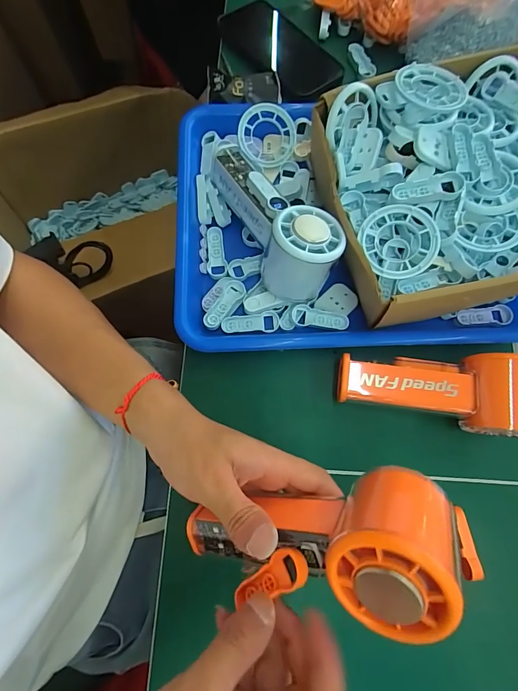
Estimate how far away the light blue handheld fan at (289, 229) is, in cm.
30.4
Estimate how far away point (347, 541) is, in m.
0.177
